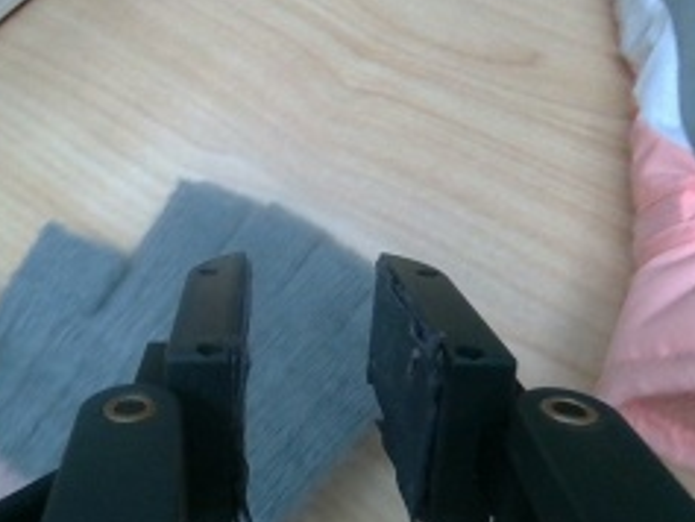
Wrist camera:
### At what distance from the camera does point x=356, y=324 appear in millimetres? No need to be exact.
180 mm

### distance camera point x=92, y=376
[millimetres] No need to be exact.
174 mm

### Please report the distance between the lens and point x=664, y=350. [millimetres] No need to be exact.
148 mm

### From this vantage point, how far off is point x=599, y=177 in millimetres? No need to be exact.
214 mm

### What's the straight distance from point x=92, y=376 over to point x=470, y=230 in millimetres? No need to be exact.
122 mm

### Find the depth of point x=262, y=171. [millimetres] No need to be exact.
217 mm

